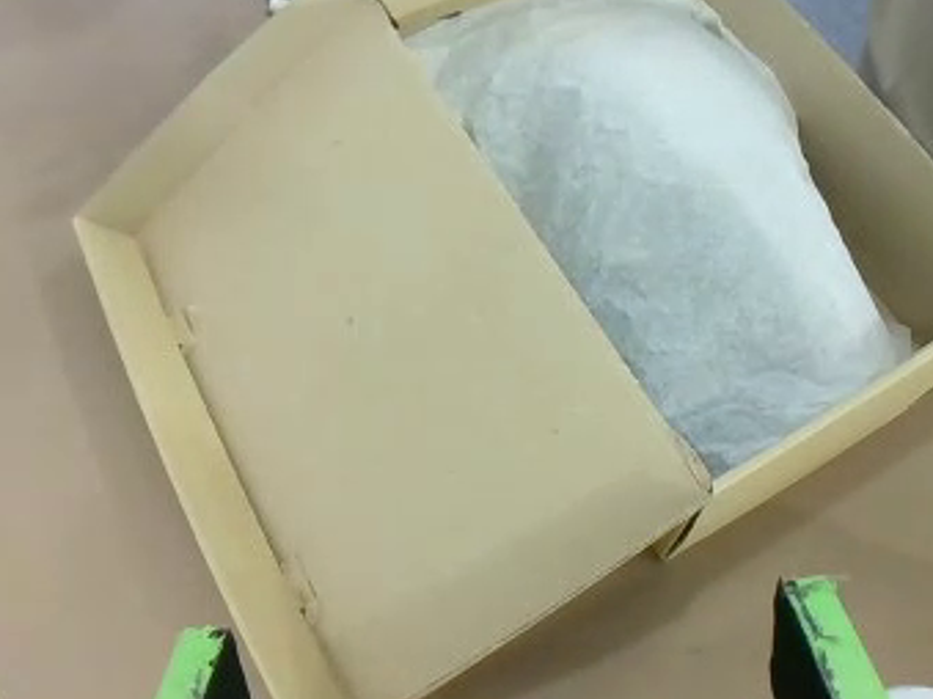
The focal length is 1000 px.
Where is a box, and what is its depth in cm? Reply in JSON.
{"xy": [414, 449], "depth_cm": 44.9}
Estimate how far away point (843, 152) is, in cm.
54.3
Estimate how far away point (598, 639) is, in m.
0.47
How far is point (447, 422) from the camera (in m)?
0.44
